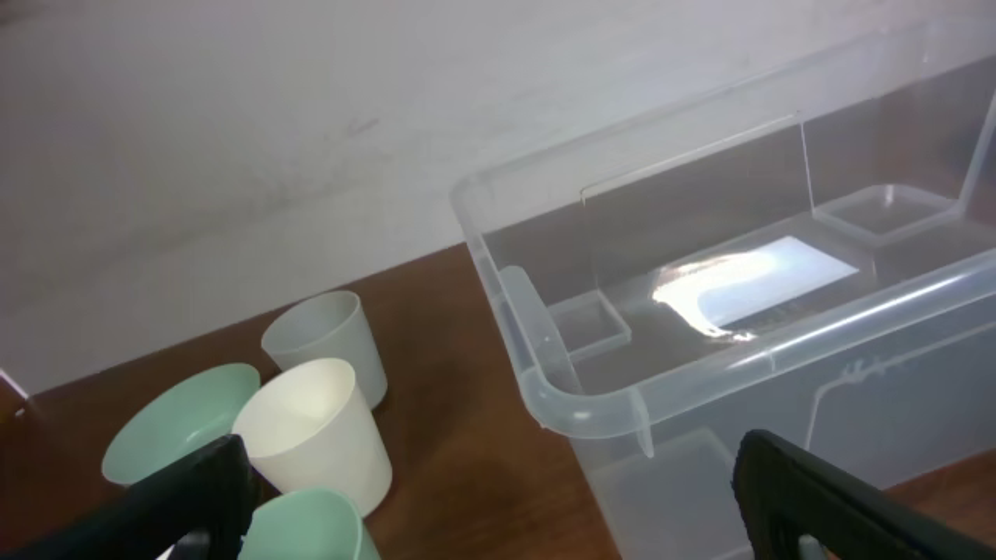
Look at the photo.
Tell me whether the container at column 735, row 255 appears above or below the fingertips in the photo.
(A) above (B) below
(A)
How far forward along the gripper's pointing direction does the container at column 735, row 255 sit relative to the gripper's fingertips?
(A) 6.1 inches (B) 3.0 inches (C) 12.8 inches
(C)
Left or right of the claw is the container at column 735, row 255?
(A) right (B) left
(A)
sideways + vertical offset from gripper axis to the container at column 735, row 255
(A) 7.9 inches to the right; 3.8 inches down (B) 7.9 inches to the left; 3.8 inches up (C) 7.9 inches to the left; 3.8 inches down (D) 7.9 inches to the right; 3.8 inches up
(A)
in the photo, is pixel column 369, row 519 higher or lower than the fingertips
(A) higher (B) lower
(B)
